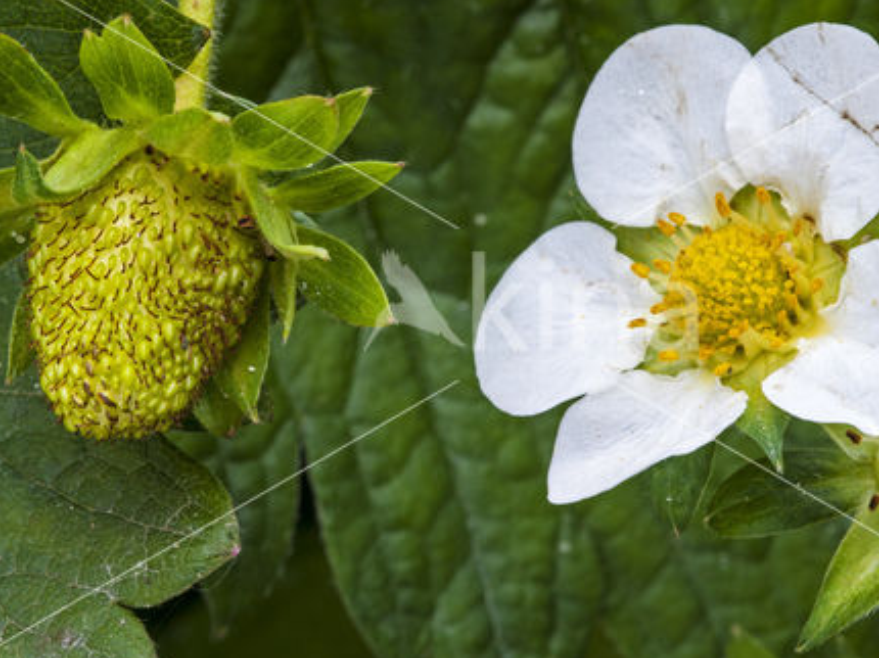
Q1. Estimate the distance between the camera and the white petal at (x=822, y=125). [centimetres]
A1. Its depth is about 12.5 centimetres.

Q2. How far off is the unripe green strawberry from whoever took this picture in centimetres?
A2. Approximately 12.1 centimetres.

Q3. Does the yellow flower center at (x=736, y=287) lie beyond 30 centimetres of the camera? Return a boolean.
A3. False

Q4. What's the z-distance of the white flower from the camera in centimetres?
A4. Approximately 13.0 centimetres.

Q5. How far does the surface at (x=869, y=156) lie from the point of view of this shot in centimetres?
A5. Maybe 12.3 centimetres.

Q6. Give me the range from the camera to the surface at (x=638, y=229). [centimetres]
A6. The depth is 13.3 centimetres.

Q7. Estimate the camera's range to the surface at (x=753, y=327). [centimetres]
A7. 12.8 centimetres, roughly.

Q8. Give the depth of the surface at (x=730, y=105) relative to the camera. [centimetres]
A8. Close to 12.7 centimetres.

